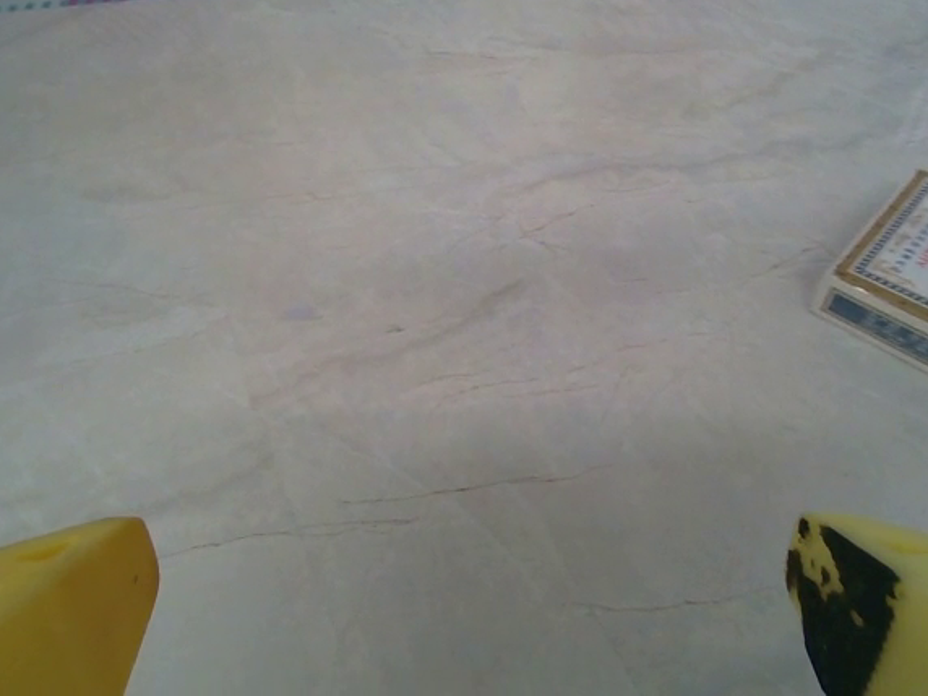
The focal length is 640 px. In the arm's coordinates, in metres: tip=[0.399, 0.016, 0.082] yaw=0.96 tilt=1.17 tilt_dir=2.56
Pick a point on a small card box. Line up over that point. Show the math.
Small card box: at (922, 283)
Where the gripper would land: (495, 659)
Offset right in the picture ≈ 0.125 m
Offset up in the picture ≈ 0.087 m
Picture right, in the arm's axes = (cos(yaw), sin(yaw)) = (cos(0.96), sin(0.96)) = (0.574, 0.819)
Picture up, in the arm's axes = (-sin(yaw), cos(yaw)) = (-0.819, 0.574)
Move = offset right * picture right + offset up * picture up = 0.125 * (0.574, 0.819) + 0.087 * (-0.819, 0.574) = (0.000, 0.152) m
Target = tip + move = (0.399, 0.016) + (0.000, 0.152) = (0.399, 0.168) m
Distance to move = sqrt(0.000^2 + 0.152^2) = 0.152 m
Lined up already (within 0.02 m)? 0.152 >= 0.02, so no
